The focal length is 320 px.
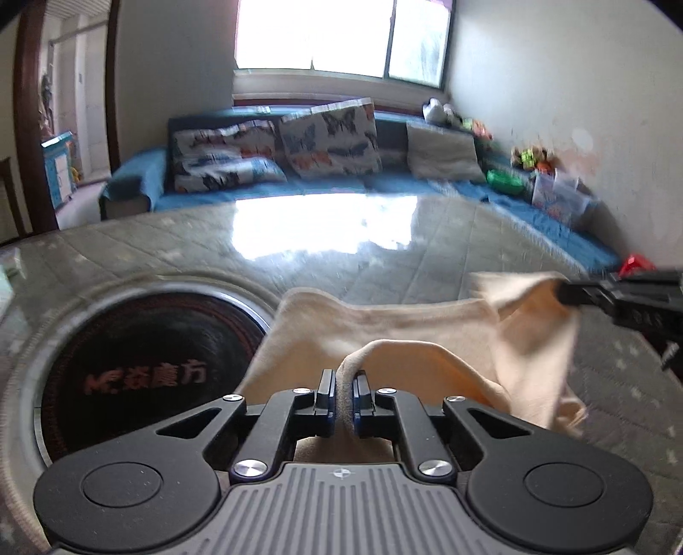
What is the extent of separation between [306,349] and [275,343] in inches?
0.89

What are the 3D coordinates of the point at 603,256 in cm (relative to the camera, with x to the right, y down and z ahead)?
(144.5, -25.3, 131.0)

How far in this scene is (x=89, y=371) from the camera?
20.2cm

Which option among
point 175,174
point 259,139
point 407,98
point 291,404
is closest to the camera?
point 291,404

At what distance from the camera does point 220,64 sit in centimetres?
139.9

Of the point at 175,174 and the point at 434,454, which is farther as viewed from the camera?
the point at 175,174

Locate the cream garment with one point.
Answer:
(427, 342)

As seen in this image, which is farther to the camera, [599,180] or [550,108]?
[550,108]

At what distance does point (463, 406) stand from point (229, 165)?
167.7 cm

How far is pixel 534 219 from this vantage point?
1551 millimetres

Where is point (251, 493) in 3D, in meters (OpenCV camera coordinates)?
(-0.019, 0.039, 0.053)

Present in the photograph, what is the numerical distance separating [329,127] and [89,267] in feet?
5.60

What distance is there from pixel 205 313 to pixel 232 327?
35 mm

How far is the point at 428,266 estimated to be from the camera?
38.1cm

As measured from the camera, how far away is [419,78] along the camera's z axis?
2478 millimetres

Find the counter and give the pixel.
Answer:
[384,265]

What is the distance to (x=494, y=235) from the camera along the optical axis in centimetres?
48.8

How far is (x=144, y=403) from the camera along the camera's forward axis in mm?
195

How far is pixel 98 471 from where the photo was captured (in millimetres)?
48

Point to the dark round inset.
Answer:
(141, 363)
